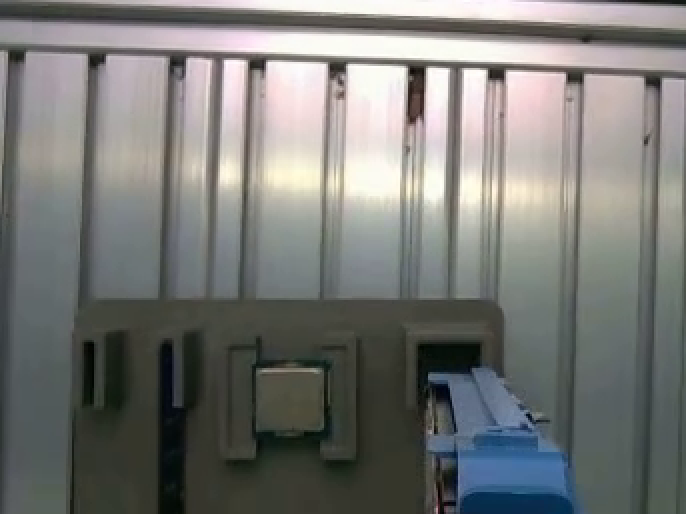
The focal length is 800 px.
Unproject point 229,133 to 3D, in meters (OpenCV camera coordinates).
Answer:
(-0.056, -0.062, 0.409)

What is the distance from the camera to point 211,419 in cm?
39.4

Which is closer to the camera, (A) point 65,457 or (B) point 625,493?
(B) point 625,493

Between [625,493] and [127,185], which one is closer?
[625,493]

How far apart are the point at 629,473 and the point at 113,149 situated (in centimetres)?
30.6

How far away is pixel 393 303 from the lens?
38.9cm

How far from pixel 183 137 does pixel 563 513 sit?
0.334 metres

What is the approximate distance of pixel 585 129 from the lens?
0.392m

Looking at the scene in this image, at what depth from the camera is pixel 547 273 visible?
0.391m

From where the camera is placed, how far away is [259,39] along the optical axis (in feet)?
1.344

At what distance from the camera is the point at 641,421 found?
0.385 meters

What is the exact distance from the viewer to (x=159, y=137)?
16.24 inches

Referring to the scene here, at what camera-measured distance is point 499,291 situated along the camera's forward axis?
39.3 centimetres

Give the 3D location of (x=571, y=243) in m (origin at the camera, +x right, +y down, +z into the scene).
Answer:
(0.116, -0.007, 0.394)

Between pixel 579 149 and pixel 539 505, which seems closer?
pixel 539 505

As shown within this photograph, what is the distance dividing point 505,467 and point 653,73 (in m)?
0.323

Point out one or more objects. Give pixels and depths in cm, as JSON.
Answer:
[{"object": "fixture", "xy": [289, 481], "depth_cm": 39.0}]

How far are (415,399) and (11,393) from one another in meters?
0.203
